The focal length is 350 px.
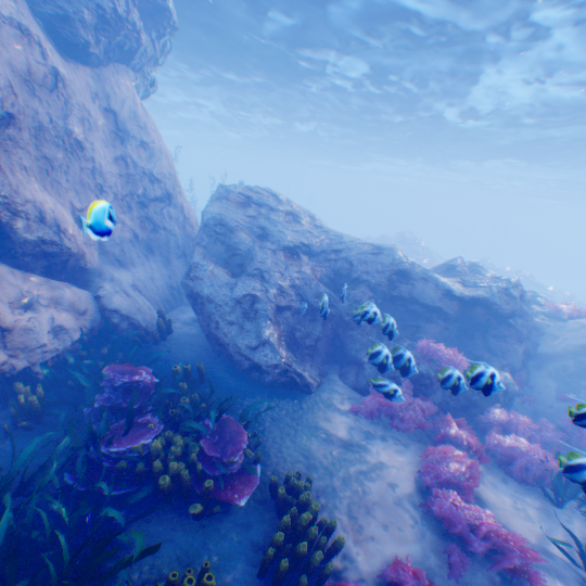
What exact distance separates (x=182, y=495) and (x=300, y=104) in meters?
27.2

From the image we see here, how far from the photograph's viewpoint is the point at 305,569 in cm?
462

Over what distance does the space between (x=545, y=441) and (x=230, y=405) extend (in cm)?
821

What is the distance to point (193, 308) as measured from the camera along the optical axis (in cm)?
970

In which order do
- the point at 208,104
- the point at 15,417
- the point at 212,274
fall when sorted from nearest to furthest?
the point at 15,417, the point at 212,274, the point at 208,104

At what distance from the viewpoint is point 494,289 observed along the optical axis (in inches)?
428

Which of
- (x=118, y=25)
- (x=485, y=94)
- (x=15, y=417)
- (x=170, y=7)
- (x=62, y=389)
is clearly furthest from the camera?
(x=485, y=94)

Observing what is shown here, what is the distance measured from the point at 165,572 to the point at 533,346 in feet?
40.6

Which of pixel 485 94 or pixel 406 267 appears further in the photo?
pixel 485 94

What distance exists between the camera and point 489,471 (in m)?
7.32

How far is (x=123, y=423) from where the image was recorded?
5.68 meters

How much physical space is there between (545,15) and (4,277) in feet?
57.8

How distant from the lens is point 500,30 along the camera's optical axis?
506 inches

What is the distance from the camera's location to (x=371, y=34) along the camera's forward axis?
14607 mm

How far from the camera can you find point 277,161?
60.5 metres

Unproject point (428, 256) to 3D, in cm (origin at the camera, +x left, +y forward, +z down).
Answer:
(-1292, 3286, -350)

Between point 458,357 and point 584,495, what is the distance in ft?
11.8

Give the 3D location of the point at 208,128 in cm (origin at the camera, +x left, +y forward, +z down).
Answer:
(1002, 4138, -1971)

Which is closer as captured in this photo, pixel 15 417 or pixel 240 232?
pixel 15 417

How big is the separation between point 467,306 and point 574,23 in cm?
1072

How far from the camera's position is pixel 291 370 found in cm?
808

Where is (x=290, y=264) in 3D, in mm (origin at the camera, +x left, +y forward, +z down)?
(71, 10341, -868)

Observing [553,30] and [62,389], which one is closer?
[62,389]
